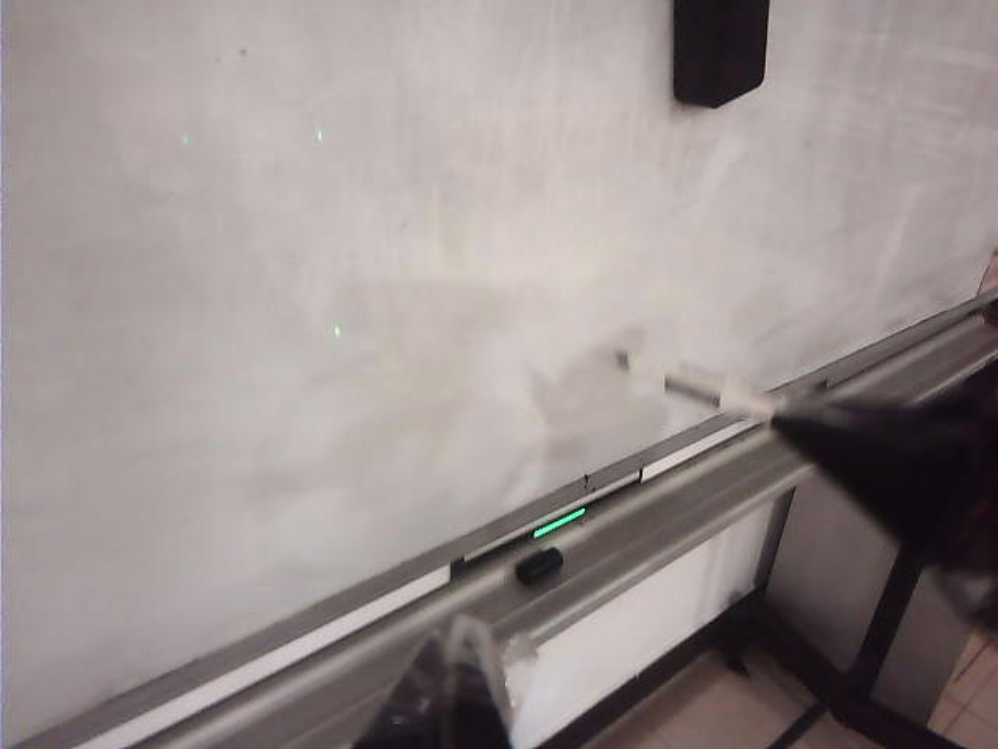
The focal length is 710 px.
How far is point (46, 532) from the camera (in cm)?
28.9
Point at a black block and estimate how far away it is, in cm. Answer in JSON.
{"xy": [721, 47], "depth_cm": 38.1}
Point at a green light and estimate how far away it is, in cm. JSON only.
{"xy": [560, 523], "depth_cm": 52.4}
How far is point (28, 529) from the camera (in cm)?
28.4
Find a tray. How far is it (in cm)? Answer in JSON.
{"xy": [688, 503], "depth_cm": 57.0}
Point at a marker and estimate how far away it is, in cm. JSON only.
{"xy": [704, 387], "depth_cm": 35.0}
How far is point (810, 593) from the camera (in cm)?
155.1
